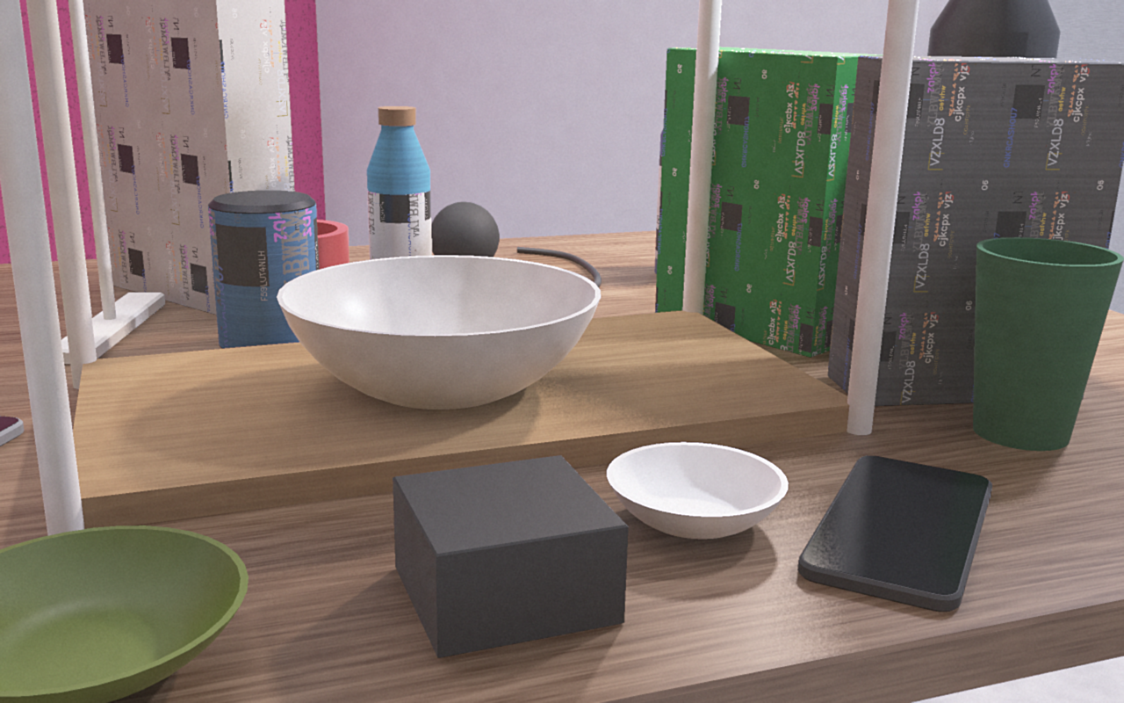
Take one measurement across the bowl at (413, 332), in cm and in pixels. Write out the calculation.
Physical size ≈ 16.2 cm
Edge pixels: (294, 332), (583, 332)
Apparent size = 583 − 294 = 289 px
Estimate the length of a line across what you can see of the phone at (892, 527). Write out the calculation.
Physical size ≈ 7.0 cm
Edge pixels: (826, 512), (976, 547)
Apparent size = √((976 − 826)² + (547 − 512)²) = 154 px
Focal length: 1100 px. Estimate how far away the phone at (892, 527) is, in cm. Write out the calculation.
Depth = focal length × physical size / apparent size = 1100 × 7.0 / 154 = 50.0 cm
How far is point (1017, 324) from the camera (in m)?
0.62
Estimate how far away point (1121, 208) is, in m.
2.62
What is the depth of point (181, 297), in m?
0.91
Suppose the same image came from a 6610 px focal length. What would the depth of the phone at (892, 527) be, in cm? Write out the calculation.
Depth = focal length × physical size / apparent size = 6610 × 7.0 / 154 = 300.5 cm
